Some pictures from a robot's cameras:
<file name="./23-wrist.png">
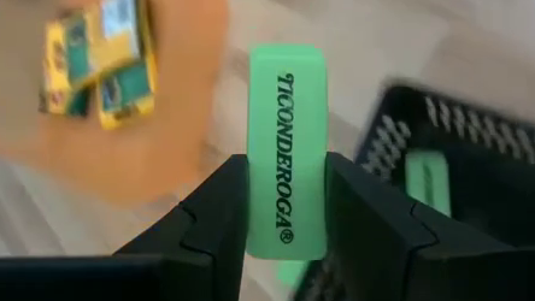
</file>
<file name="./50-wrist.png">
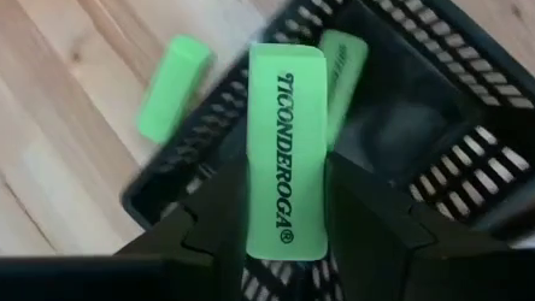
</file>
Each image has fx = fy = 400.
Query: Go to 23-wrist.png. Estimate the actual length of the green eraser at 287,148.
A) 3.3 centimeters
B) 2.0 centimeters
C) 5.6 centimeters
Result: C
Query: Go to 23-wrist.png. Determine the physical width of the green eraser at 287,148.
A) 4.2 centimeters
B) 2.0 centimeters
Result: B
